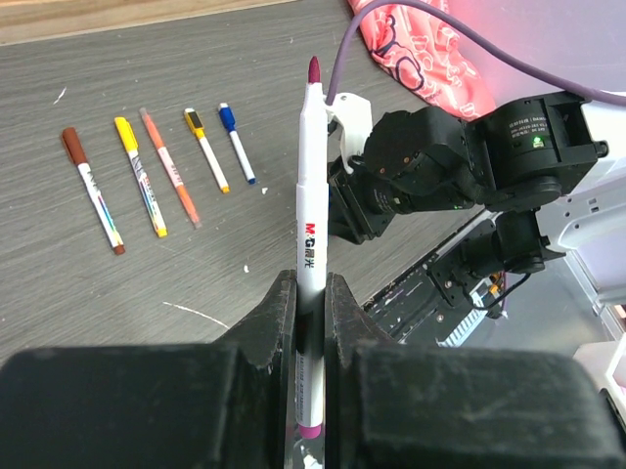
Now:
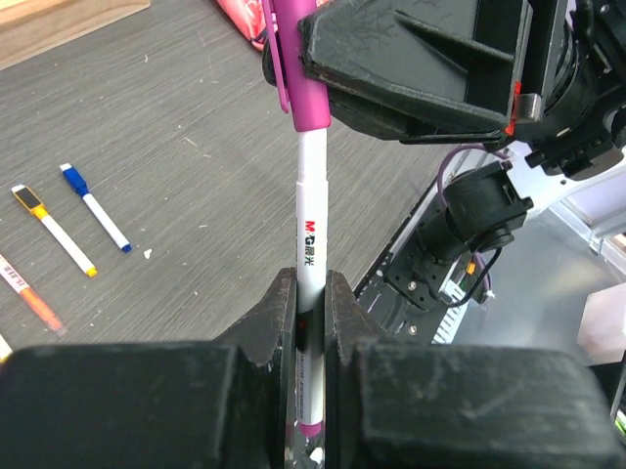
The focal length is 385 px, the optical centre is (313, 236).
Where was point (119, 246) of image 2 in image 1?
[247, 178]
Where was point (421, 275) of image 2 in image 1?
[457, 278]
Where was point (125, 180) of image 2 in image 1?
[259, 129]
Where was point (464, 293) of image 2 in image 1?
[484, 305]
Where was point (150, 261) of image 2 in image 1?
[264, 196]
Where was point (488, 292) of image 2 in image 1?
[503, 312]
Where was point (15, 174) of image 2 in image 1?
[186, 99]
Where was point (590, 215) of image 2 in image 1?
[598, 281]
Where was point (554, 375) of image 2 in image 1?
on the gripper
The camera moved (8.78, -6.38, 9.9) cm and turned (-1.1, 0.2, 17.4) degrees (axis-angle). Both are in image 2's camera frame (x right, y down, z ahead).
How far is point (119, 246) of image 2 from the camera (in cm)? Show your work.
In image 1: (247, 178)
Lens distortion: small
With the camera's turn undone = (247, 178) rotated by (1.1, -0.2, -17.4) degrees = (230, 193)
Shift in x = 230 − 119 = 111 px
Pixels from centre = 230 − 313 = -83 px
Depth = (focal length × move right − pixels from centre × move ahead) ÷ shift = (385 × 8.78 − (-83) × 9.9) ÷ 111 = (3380.3 − (-821.7)) ÷ 111 = 4202 ÷ 111 = 37.9 cm
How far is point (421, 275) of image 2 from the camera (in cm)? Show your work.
In image 1: (457, 278)
Lens distortion: small
With the camera's turn undone = (457, 278) rotated by (1.1, -0.2, -17.4) degrees = (460, 226)
Shift in y = 226 − 275 = -49 px
Pixels from centre = 226 − 236 = -10 px
Depth = (focal length × move down − pixels from centre × move ahead) ÷ shift = (385 × (-6.38) − (-10) × 9.9) ÷ (-49) = (-2456.3 − (-99)) ÷ (-49) = -2357.3 ÷ (-49) = 48.1 cm
